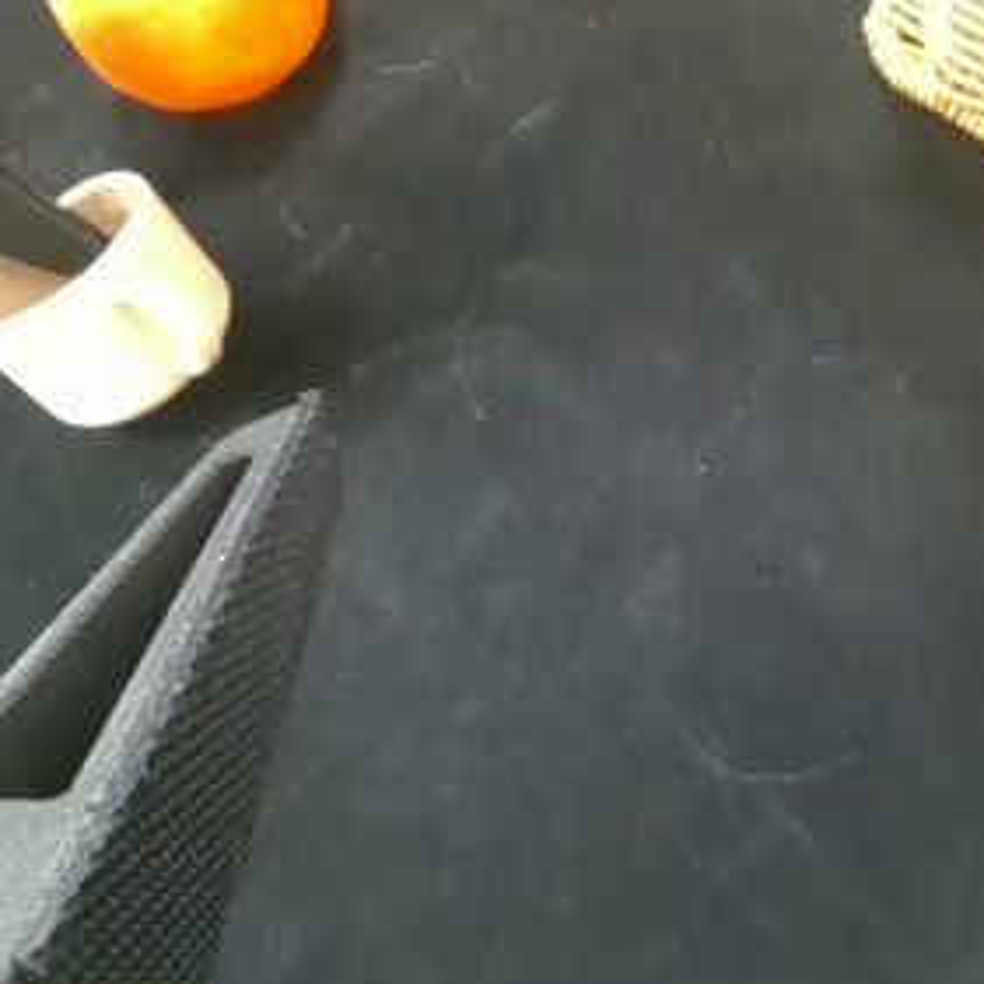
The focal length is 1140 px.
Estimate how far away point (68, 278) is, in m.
0.271
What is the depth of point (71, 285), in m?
0.262
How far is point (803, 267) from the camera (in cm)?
27.6
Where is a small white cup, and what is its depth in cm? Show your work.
Position in the image: (106, 334)
Endpoints: (11, 380), (188, 237)
Size in the image = √((188 - 11)² + (380 - 237)²) = 228 px
Actual size ≈ 5.3 cm
Distance from the camera = focal length × actual size / size in the image = 1140 × 5.3 / 228 = 26.5 cm
